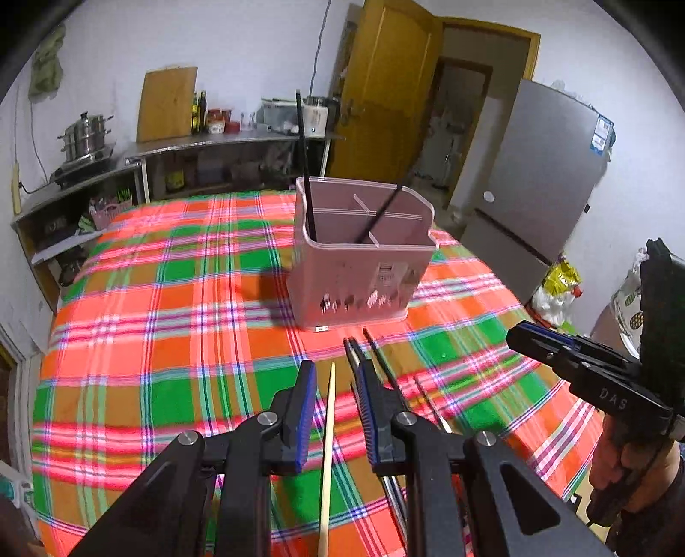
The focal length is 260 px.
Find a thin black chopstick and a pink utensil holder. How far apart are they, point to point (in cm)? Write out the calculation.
Thin black chopstick: pixel (310, 208), depth ≈ 23.8 cm
Pink utensil holder: pixel (341, 281), depth ≈ 26.1 cm
Gap across the image ≈ 7.5 cm
Depth gap = 26.1 − 23.8 = 2.3 cm
Straight-line distance = √(gap across the image² + depth gap²) = √(7.5² + 2.3²) = 7.8 cm
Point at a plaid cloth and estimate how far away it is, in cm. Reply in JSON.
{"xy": [174, 331], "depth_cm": 24.5}
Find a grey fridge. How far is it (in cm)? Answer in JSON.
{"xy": [522, 248], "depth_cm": 99.5}
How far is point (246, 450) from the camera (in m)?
0.06
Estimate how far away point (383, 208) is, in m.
0.27
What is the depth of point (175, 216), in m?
0.43
